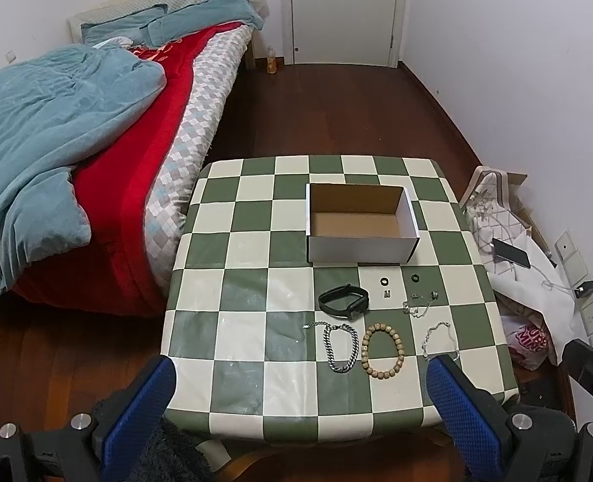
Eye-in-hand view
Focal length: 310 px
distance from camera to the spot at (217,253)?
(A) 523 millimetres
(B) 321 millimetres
(A) 523 millimetres
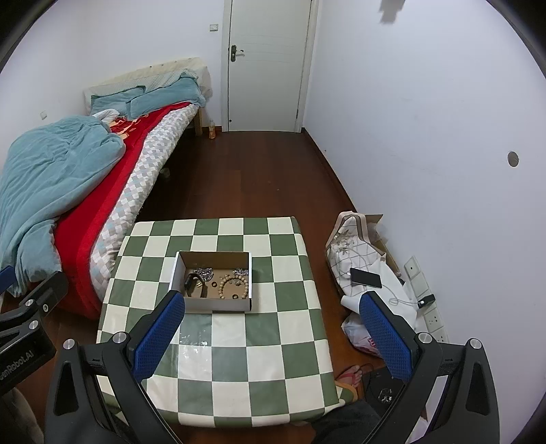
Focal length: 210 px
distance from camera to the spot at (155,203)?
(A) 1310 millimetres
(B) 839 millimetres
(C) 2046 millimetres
(A) 1310 millimetres
